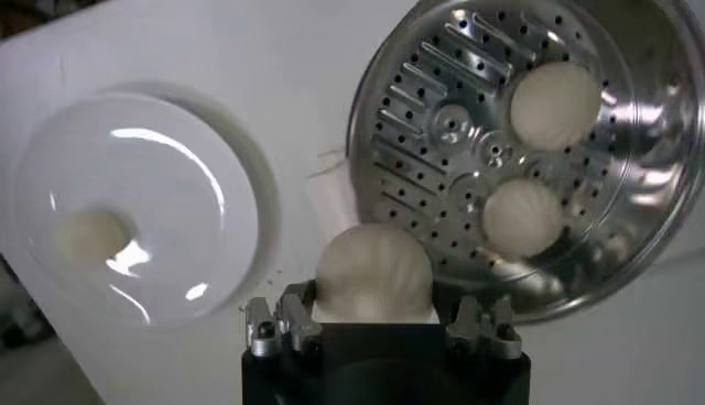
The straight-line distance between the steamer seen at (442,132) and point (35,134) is 512 millimeters.
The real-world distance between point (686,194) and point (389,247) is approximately 271 millimeters.
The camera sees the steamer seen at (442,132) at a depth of 348 millimeters.
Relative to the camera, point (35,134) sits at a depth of 463 millimeters.
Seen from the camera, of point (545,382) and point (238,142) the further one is point (545,382).
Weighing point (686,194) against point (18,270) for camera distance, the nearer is point (686,194).
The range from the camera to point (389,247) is 230 millimeters.
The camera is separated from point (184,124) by 457 millimeters.
